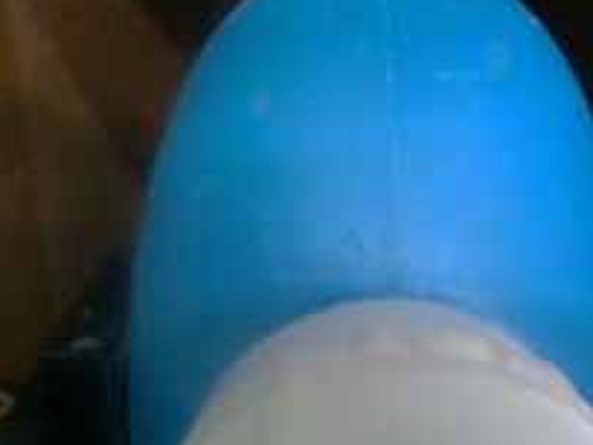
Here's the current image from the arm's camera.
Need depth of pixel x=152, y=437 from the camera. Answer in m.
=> 0.073
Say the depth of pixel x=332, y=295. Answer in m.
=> 0.068
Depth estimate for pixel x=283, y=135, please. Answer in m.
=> 0.071
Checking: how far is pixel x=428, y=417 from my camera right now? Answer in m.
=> 0.053
